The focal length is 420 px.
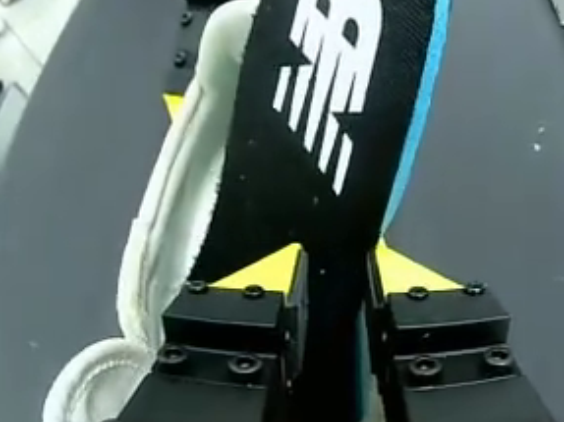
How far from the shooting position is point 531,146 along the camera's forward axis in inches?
8.82

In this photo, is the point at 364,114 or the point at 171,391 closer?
the point at 171,391

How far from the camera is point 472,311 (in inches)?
3.15

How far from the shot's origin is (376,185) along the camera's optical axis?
103mm

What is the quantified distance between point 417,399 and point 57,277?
8.35 inches

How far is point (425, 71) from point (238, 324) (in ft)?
0.231

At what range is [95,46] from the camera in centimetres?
26.9

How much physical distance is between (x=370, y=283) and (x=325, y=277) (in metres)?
0.019

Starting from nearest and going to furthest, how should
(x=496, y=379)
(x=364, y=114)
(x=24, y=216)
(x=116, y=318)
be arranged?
1. (x=496, y=379)
2. (x=364, y=114)
3. (x=116, y=318)
4. (x=24, y=216)

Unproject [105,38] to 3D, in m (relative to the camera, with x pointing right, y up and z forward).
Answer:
(-0.136, 0.119, 0.271)

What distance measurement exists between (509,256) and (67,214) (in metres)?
0.252

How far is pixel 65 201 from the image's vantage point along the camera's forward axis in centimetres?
23.1

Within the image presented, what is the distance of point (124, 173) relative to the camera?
0.770 feet

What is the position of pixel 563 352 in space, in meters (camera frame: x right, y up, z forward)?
(0.146, -0.090, 0.183)

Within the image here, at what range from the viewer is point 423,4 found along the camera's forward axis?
86mm

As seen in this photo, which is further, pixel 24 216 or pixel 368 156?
pixel 24 216

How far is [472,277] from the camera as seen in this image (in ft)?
0.665

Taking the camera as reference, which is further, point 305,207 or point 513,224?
point 513,224

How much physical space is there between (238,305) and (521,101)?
0.238 metres

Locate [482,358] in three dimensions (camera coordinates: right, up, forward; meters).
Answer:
(0.037, -0.032, 0.073)

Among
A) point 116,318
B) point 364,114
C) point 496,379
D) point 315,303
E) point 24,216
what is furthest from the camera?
point 24,216

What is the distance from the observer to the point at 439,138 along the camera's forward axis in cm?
23.0

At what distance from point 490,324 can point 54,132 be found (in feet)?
0.878
